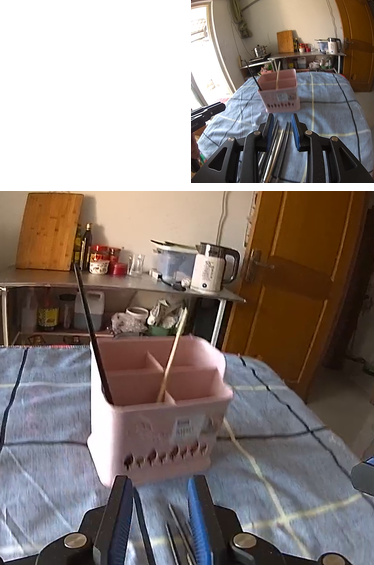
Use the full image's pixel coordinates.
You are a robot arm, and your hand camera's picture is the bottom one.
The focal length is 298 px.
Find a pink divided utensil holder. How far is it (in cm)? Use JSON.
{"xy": [162, 408], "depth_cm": 29.0}
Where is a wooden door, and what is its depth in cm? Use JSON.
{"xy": [302, 239], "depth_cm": 131.1}
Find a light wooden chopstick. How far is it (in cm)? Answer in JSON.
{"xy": [171, 359], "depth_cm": 32.0}
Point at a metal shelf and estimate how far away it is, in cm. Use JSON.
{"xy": [114, 282], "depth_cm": 125.7}
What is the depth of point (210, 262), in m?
1.212
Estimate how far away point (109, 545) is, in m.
0.079
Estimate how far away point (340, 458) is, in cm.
43.0
